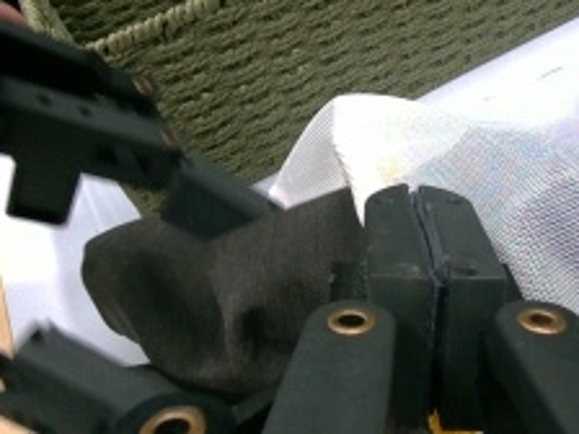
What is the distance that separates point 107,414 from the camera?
0.126 metres

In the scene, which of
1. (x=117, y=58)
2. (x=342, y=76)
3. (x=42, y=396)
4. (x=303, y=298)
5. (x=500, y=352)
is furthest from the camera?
(x=342, y=76)

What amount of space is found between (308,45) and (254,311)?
189mm

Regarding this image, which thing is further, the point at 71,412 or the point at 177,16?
the point at 177,16

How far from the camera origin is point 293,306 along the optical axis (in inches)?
5.98

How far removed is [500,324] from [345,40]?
0.268 metres

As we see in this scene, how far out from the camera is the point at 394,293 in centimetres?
7.8

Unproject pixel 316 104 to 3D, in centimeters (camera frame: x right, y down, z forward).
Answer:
(1.7, -6.6, 33.0)

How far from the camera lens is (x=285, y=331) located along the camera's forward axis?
0.154 metres

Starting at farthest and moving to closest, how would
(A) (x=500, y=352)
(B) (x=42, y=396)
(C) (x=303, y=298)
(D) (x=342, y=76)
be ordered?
(D) (x=342, y=76)
(C) (x=303, y=298)
(B) (x=42, y=396)
(A) (x=500, y=352)

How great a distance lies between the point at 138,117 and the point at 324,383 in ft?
0.440

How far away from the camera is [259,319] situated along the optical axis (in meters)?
0.158

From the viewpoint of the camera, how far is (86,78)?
17.1 centimetres

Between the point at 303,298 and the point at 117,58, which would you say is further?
the point at 117,58

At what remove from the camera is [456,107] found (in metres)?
0.353

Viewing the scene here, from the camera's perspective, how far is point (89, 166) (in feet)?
0.540

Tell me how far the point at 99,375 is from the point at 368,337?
0.269 ft

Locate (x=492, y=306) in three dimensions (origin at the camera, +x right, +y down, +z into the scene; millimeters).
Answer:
(28, 13, 76)

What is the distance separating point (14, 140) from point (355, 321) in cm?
11.7

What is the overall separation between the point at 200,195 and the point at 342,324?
4.61 inches

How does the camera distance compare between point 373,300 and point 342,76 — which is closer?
point 373,300

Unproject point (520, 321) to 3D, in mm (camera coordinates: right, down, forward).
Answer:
(29, 13, 68)

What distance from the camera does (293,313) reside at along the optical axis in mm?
152
